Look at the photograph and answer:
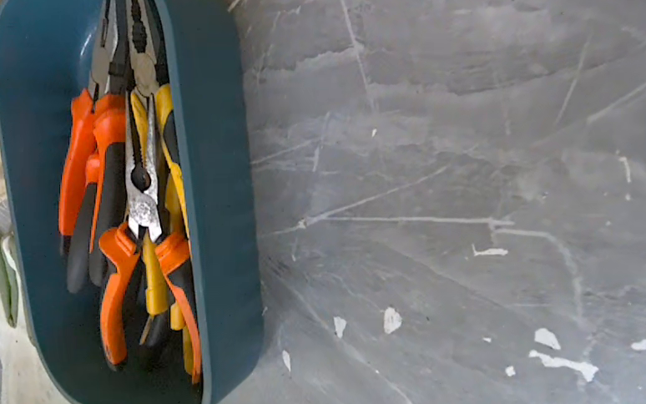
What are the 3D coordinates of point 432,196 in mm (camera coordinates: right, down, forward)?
(45, -2, 267)

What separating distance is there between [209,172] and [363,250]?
3.27 inches

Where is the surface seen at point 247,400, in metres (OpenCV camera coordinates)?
(-0.047, 0.114, 0.340)

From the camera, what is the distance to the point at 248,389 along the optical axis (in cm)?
33.7

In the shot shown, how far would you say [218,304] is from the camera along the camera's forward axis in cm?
27.1

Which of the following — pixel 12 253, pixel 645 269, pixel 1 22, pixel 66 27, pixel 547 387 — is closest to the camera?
pixel 645 269

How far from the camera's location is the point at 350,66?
0.27 m

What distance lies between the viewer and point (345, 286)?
0.29 meters

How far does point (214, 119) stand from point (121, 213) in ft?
0.27

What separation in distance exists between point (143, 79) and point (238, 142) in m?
0.06

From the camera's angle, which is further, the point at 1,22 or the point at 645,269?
the point at 1,22

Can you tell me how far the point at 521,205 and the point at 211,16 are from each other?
158mm

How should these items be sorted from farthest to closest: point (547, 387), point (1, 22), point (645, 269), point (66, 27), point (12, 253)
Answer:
point (12, 253)
point (66, 27)
point (1, 22)
point (547, 387)
point (645, 269)

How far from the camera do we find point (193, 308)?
0.29 meters

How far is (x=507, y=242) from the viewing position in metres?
0.26

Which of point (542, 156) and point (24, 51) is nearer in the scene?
point (542, 156)

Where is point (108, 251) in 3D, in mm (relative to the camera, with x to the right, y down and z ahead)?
(-116, 25, 288)

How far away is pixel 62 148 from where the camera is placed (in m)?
0.34

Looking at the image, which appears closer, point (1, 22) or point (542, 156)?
point (542, 156)

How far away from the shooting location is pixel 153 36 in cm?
26.6

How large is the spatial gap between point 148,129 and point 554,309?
192 mm

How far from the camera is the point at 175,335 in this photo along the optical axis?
1.129 feet

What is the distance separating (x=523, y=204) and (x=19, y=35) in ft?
0.90
